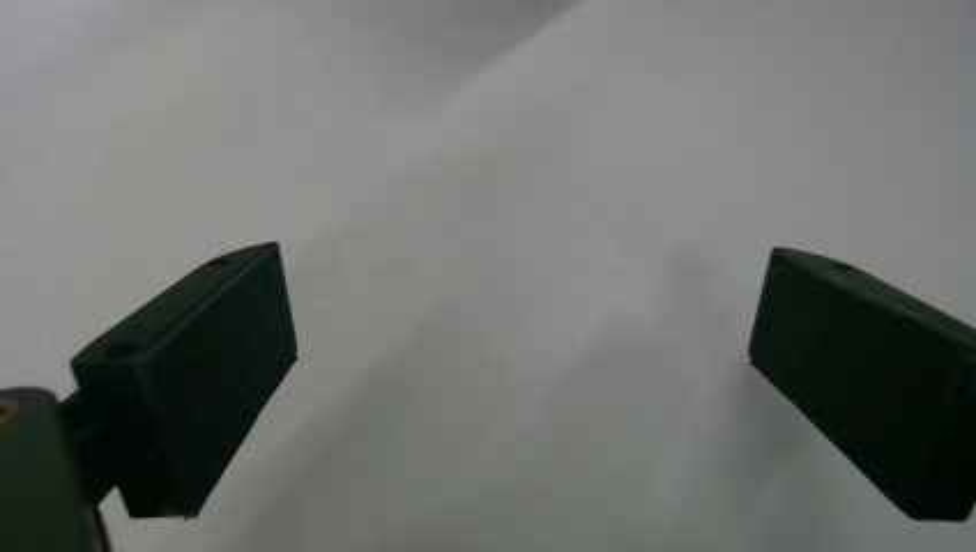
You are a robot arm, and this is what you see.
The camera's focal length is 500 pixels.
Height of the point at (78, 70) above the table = 0.00 m
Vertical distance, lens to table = 0.12 m
